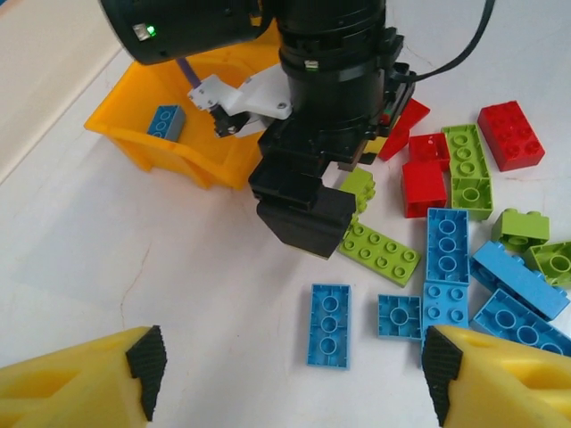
To put the blue lego @ (399, 311) where the orange bin @ (189, 153) is, should it go right or left in the photo? Return JSON.
Answer: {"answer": "left"}
Is the blue brick @ (330, 318) too wide for gripper fingers that max out at 1.8 cm? Return JSON.
Answer: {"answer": true}
In terms of the image's left and right, which way does the orange bin @ (189, 153) go to reach the blue brick @ (330, 318)? Return JSON.
Answer: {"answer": "right"}
Compared to the blue brick @ (330, 318), is the orange bin @ (189, 153) down or up on screen? Return JSON.
Answer: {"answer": "up"}
Tell me whether the blue lego @ (399, 311) needs to go down or up in the image to reach the orange bin @ (189, 153). Return JSON.
Answer: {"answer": "up"}
Is the blue lego @ (399, 311) under 1 cm across? Return JSON.
Answer: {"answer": false}
